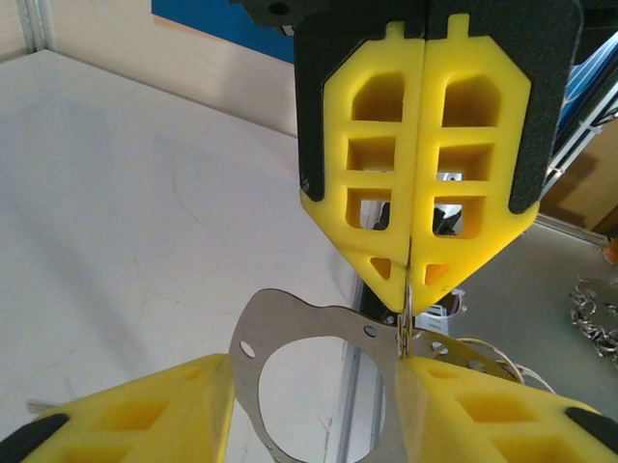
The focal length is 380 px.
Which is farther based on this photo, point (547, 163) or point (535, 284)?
point (535, 284)

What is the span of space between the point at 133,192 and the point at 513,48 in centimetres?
53.4

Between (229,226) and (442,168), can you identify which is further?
(229,226)

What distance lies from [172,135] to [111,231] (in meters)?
0.247

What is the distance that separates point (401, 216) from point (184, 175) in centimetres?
54.6

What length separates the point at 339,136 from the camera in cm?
8.1

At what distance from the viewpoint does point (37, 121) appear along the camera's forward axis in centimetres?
58.3

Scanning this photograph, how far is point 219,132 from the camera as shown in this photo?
695 millimetres

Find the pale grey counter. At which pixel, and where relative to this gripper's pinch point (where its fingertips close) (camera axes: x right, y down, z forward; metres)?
(145, 241), offset (-0.204, -0.022, 0.372)

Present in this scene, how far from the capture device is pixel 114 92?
0.704m

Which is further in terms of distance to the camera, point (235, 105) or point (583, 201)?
point (583, 201)

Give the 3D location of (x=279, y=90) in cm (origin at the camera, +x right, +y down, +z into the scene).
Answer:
(-5.8, -27.3, 73.3)

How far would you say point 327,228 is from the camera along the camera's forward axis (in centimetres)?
8.9

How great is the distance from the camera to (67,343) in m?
0.352

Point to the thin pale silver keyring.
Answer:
(406, 333)

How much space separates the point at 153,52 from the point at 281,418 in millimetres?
714

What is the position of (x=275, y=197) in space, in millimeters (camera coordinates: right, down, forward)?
(-53, -53, 598)

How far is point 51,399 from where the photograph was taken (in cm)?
31.6

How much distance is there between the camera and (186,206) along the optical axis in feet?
1.735
